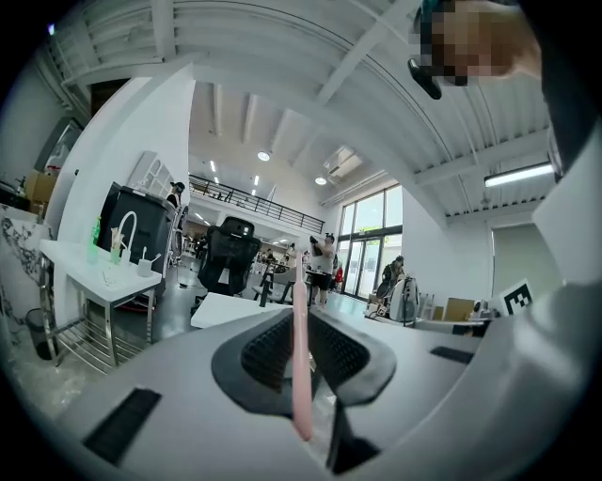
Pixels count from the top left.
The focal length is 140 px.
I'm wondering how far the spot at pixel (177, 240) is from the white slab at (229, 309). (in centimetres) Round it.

203 cm

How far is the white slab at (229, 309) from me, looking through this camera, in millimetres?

658 mm

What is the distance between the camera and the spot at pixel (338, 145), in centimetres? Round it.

465 cm

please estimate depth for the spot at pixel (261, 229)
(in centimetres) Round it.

646 cm

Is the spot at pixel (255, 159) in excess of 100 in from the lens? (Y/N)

Y

